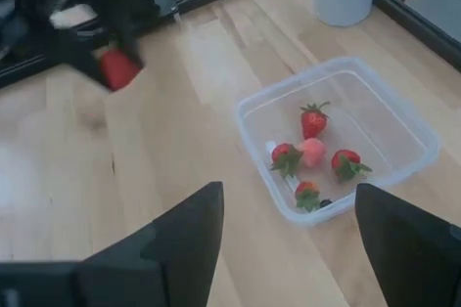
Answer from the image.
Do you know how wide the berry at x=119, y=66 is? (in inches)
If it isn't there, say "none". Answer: Probably around 1.4 inches.
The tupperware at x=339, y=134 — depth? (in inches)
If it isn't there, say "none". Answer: The camera is 15.7 inches from the tupperware at x=339, y=134.
